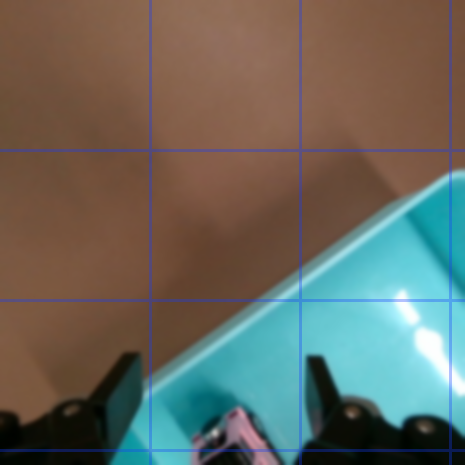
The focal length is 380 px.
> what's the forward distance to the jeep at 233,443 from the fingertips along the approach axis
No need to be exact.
around 9 cm
